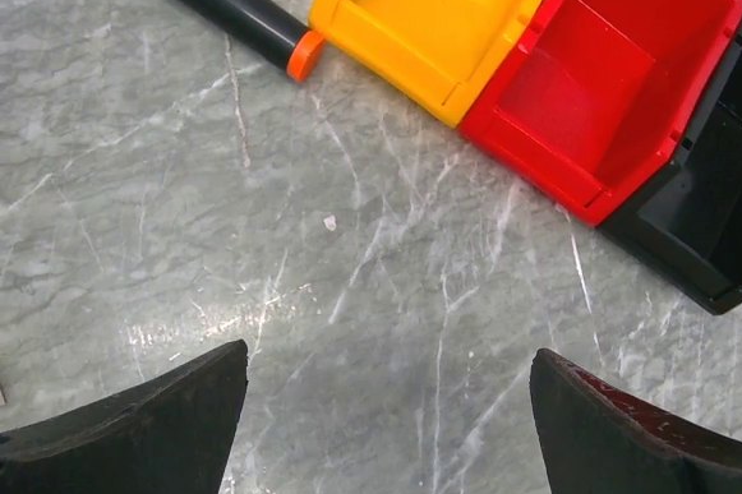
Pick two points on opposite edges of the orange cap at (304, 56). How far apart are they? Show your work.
True span ≈ 3.2 cm
Endpoints: (293, 76), (318, 34)
Apparent span = √((318 - 293)² + (76 - 34)²) = 49 px
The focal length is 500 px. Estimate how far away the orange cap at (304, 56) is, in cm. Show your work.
Distance = focal length · true span / apparent span = 500 · 3.2 / 49 = 32.7 cm
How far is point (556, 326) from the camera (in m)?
0.374
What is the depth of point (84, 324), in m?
0.306
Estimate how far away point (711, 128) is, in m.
0.413
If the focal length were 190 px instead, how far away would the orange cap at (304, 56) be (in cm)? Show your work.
Distance = focal length · true span / apparent span = 190 · 3.2 / 49 = 12.4 cm
